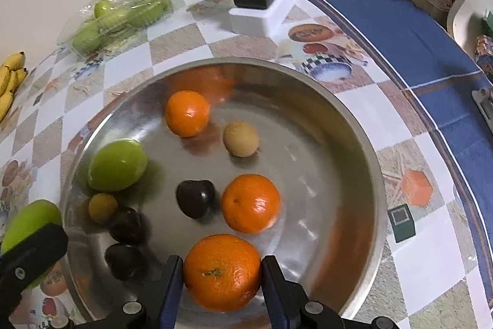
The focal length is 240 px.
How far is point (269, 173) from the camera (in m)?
0.17
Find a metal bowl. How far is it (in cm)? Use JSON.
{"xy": [325, 239], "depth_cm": 14.6}
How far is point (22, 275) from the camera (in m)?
0.07
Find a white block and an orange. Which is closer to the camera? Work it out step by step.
White block: at (255, 22), depth ≈ 20.1 cm
Orange: at (221, 266), depth ≈ 10.4 cm
Depths: 10.4 < 20.1
Closer to the camera: orange
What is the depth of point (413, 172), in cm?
14.2
